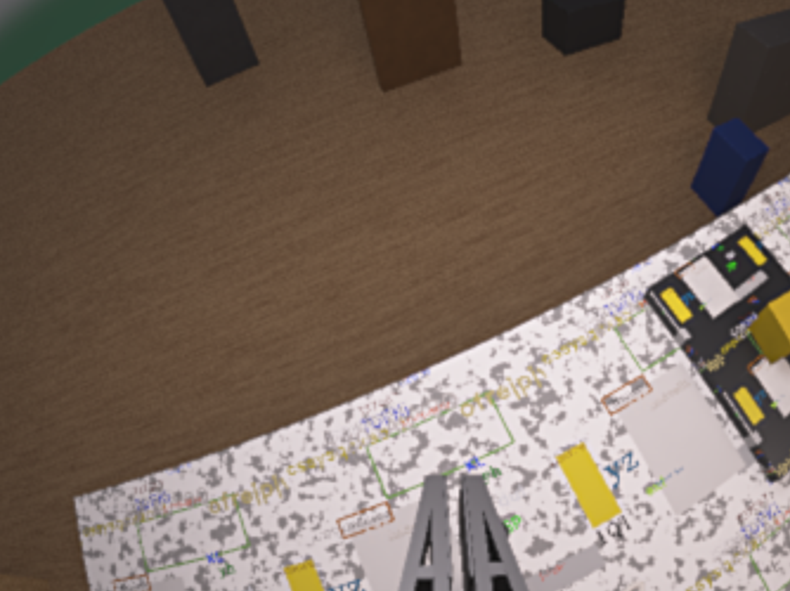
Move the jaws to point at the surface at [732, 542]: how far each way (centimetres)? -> Getting the TCP in line with the surface at [732, 542] takes 27.1 cm right and 26.3 cm down.
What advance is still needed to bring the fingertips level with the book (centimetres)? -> The forward distance from the fingertips along the gripper's pointing direction to the book is 22.3 cm.
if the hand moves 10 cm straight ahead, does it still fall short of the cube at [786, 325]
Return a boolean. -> true
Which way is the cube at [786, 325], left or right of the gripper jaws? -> With respect to the fingers, the cube at [786, 325] is located on the right.
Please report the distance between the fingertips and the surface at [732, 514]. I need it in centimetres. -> From the end effector fingertips to the surface at [732, 514] it is 38.8 cm.
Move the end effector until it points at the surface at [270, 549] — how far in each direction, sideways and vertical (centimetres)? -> Getting the TCP in line with the surface at [270, 549] takes 13.3 cm left and 30.5 cm down.
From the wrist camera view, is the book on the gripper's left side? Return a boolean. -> false
